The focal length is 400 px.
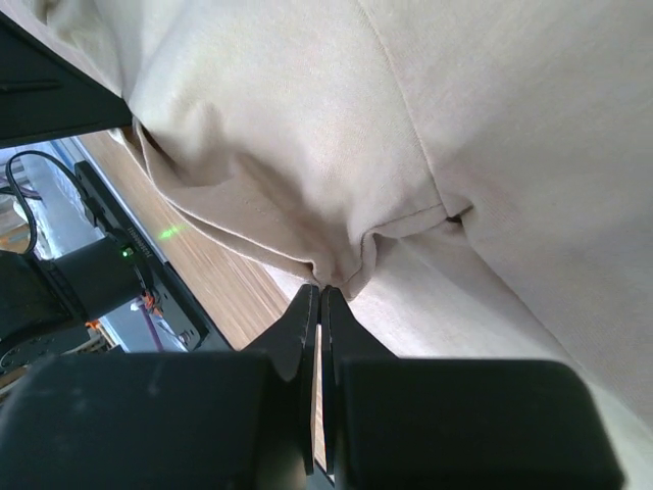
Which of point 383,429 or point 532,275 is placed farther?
point 532,275

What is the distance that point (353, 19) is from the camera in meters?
0.108

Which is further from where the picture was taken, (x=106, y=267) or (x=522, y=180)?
(x=106, y=267)

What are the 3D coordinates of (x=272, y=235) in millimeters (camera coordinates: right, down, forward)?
(-22, -4, 160)

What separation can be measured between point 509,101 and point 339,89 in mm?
52

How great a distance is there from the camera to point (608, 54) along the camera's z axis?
0.250ft

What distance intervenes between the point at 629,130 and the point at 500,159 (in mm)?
26

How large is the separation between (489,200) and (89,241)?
19.26 inches

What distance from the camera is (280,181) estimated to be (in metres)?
0.164

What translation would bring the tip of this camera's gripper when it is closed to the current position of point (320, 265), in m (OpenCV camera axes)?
(0.000, -0.010, 0.005)

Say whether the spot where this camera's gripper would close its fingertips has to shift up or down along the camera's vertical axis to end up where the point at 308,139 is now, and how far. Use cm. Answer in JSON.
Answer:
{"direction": "up", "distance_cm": 5.6}

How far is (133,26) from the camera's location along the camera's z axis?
0.594 feet

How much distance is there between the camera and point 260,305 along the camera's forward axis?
0.819ft

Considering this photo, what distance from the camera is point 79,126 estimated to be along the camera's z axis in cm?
19.7

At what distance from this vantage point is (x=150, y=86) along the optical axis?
0.612 feet

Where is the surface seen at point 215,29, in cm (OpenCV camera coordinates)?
(-4.0, -7.7, 14.2)

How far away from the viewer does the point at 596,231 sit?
3.62 inches

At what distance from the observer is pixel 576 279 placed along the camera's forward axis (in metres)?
0.100

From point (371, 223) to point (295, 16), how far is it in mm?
68

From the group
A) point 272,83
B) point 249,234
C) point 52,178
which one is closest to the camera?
point 272,83

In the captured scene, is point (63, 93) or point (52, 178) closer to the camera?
point (63, 93)

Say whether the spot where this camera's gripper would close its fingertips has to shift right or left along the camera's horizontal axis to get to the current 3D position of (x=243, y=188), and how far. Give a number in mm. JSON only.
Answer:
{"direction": "left", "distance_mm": 33}

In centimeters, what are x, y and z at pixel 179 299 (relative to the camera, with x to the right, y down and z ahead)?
(-12.9, 4.8, 34.6)

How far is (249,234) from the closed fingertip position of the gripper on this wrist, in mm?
38

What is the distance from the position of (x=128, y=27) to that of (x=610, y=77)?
0.640ft

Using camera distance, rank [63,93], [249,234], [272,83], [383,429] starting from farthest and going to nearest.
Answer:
[63,93], [249,234], [272,83], [383,429]
